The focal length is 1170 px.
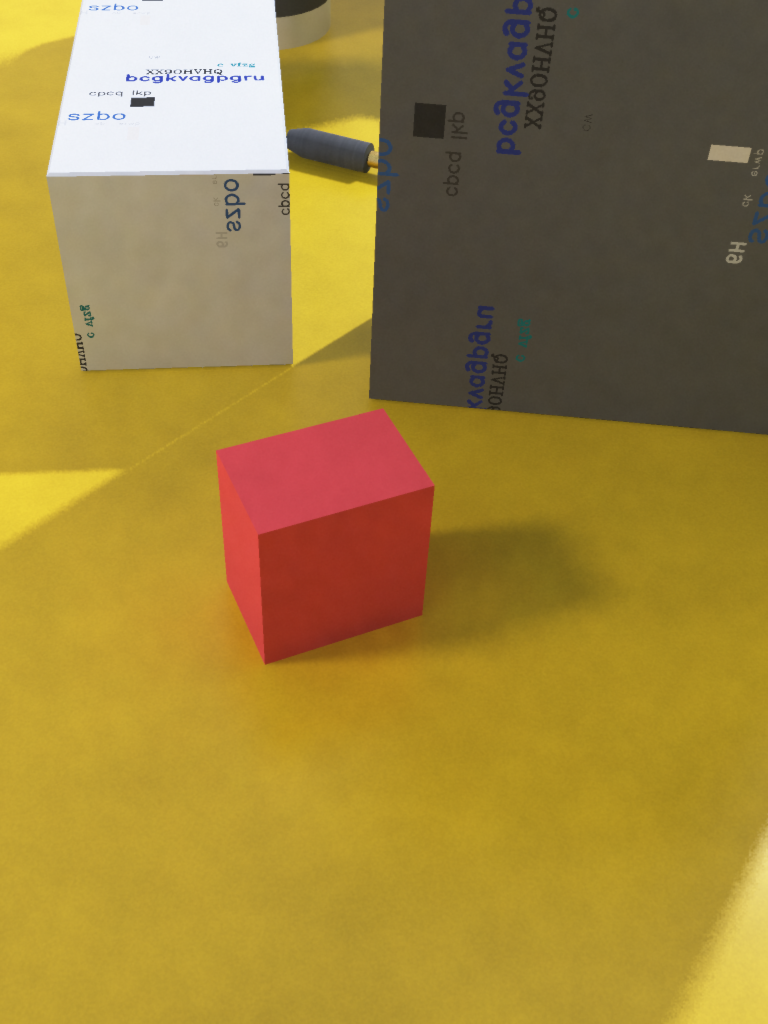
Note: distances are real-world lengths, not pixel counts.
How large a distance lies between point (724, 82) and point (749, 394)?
99 millimetres

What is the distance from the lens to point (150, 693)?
28.3cm

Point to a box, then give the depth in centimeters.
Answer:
(174, 186), 32.7 centimeters

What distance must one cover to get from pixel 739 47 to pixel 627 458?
12.0 centimetres

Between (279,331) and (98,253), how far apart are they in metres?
0.060

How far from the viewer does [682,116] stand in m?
0.292

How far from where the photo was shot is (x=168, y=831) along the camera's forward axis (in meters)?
0.257

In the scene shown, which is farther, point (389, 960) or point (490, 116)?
point (490, 116)

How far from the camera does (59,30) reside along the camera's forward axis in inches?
21.62

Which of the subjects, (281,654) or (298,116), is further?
(298,116)

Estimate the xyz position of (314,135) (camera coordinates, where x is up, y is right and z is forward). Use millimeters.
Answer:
(149, -27, 463)

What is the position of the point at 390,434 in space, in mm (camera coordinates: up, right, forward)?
(19, 2, 283)

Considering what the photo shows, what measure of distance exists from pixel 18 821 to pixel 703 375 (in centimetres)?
22.5

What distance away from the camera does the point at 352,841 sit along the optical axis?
0.257m

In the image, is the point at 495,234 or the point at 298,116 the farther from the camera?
the point at 298,116

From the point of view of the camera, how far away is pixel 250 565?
0.901ft

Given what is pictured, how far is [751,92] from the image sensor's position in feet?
0.938

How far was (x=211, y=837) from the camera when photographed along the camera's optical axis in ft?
0.842
